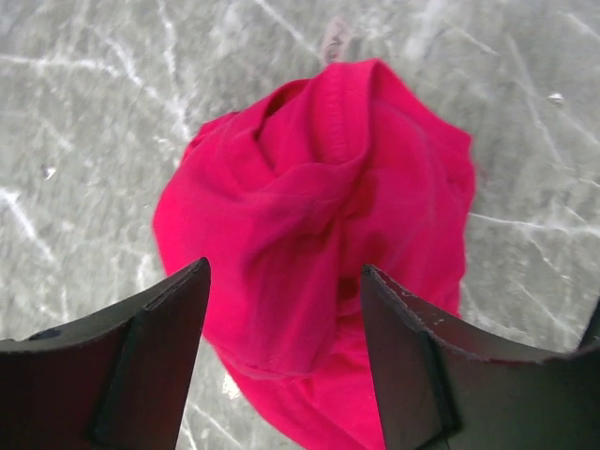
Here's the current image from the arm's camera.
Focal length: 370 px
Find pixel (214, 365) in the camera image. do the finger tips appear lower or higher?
higher

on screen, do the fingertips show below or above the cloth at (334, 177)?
below

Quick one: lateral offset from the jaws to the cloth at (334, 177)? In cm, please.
right: 2.2 centimetres

